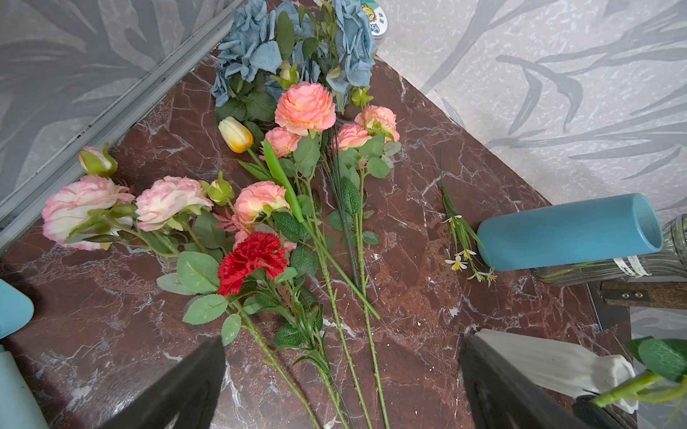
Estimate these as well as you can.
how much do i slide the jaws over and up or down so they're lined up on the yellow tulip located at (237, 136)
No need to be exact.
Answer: Left: 13 cm / up: 3 cm
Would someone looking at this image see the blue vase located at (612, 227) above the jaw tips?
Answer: Yes
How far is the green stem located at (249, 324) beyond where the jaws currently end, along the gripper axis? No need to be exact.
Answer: 13 cm
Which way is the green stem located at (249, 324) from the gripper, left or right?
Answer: Left
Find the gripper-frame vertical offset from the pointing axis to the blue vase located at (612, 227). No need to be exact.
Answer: Down: 7 cm
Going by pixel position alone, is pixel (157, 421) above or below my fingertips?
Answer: Below
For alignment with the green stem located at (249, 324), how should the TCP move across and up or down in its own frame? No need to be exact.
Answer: Left: 11 cm / down: 14 cm
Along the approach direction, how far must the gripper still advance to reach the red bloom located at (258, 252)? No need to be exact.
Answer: 13 cm
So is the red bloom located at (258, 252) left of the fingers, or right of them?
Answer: Left
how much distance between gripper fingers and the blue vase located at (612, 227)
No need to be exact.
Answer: 41 cm
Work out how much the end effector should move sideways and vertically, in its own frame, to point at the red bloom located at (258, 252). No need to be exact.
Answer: Left: 8 cm / down: 5 cm
